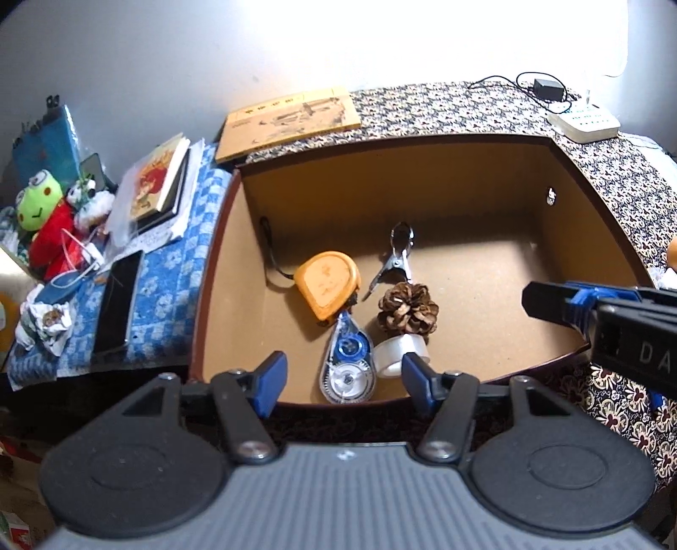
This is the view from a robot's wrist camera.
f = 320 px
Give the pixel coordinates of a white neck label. No white neck label in view, so I can't say.
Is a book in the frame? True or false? True
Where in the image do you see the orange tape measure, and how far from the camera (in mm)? (x=328, y=284), 284 millimetres
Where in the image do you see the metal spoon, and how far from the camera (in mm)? This photo doesn't show any metal spoon.
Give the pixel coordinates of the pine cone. (x=408, y=309)
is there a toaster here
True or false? False
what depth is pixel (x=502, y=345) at 251 millimetres
